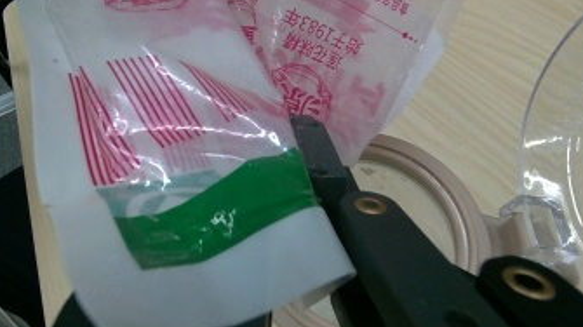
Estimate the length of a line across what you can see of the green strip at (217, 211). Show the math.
Real size ≈ 1.1 cm
Endpoints: (208, 189), (232, 245)
Size in pixels = √((232 - 208)² + (245 - 189)²) = 61 px
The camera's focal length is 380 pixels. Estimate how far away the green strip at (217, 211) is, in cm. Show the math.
Depth = focal length · real size / size in pixels = 380 · 1.1 / 61 = 6.9 cm
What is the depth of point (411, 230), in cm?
6.7
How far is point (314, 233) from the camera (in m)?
0.067
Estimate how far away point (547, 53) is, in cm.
27.0
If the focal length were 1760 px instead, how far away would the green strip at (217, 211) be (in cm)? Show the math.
Depth = focal length · real size / size in pixels = 1760 · 1.1 / 61 = 31.7 cm
